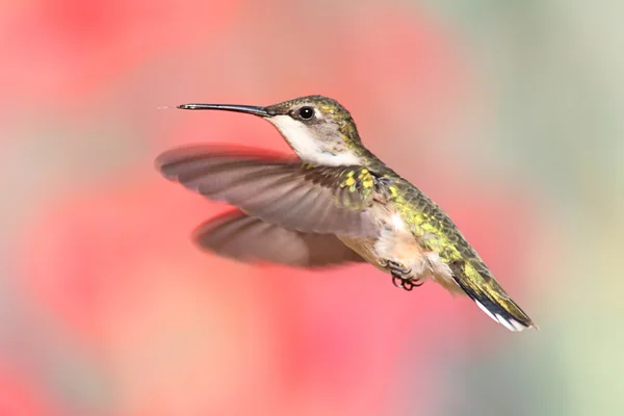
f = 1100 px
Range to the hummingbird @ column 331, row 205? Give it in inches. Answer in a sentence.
The camera is 8.1 in from the hummingbird @ column 331, row 205.
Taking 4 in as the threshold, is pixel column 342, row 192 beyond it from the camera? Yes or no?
Yes.
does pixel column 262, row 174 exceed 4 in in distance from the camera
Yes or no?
Yes.
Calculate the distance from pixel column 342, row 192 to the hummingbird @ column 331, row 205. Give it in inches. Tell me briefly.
roughly 0.2 in
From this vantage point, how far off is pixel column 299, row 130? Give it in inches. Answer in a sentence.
I'd say 8.6 in.
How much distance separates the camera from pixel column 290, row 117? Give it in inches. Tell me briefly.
8.6 in or so.
